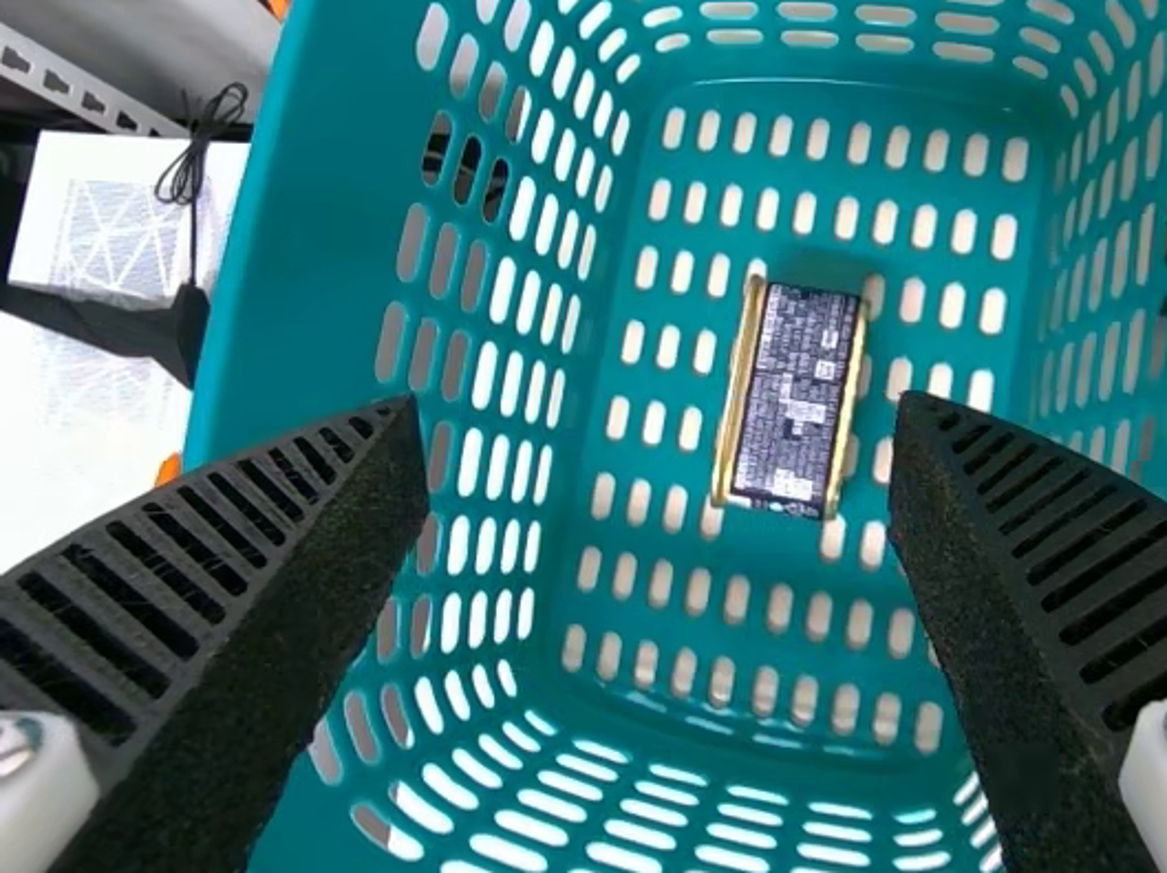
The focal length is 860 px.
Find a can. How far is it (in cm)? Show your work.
Position in the image: (788, 402)
Endpoints: (772, 510), (809, 288)
Span in the image = √((809 - 772)² + (510 - 288)²) = 225 px
Actual span ≈ 9.1 cm
Depth = focal length · actual span / span in the image = 860 · 9.1 / 225 = 34.8 cm
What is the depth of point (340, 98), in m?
0.24
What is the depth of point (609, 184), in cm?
40.3
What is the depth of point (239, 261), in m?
0.22
